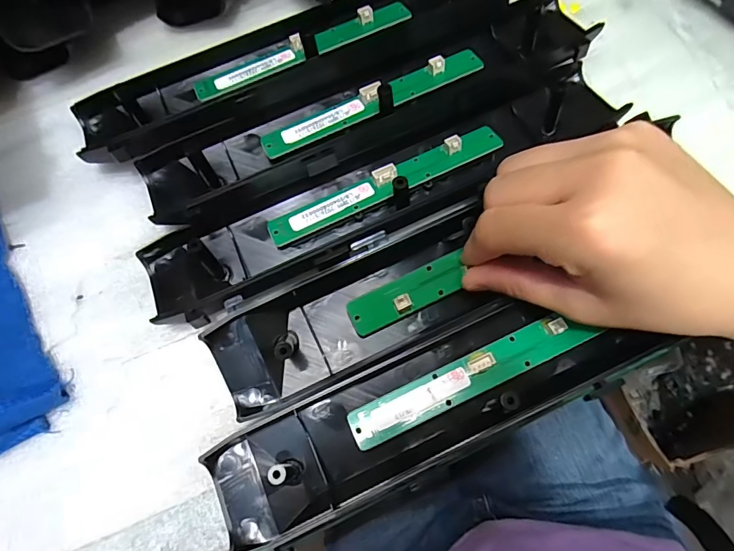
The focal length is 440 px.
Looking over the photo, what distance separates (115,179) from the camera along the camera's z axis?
0.253 metres

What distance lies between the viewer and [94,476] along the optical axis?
213 millimetres

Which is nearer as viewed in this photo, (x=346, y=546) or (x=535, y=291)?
(x=535, y=291)

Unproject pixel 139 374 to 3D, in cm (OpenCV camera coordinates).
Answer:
(-11.6, 5.0, 22.3)

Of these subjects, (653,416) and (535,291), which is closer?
(535,291)

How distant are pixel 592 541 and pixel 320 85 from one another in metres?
0.379

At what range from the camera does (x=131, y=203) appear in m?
0.251

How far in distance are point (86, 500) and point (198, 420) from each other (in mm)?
63

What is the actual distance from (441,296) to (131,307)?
0.544ft

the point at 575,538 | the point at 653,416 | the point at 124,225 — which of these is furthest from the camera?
the point at 653,416

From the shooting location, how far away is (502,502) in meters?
0.389

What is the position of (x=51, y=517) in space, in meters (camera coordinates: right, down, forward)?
(-0.150, 0.115, 0.209)

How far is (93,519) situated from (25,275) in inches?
5.21

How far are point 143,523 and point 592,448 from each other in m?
0.358

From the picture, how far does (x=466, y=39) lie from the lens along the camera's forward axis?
10.86 inches

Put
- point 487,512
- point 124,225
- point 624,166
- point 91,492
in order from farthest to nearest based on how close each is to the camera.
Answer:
1. point 487,512
2. point 124,225
3. point 91,492
4. point 624,166

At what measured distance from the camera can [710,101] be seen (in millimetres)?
267

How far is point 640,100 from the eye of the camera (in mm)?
264

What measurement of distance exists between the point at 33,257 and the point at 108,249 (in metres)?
0.040

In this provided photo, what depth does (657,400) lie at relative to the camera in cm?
89.3

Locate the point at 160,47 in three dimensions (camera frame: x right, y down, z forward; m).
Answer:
(-0.133, -0.146, 0.283)

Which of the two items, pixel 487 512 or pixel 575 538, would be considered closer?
pixel 575 538

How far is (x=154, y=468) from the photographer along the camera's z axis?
21.3cm
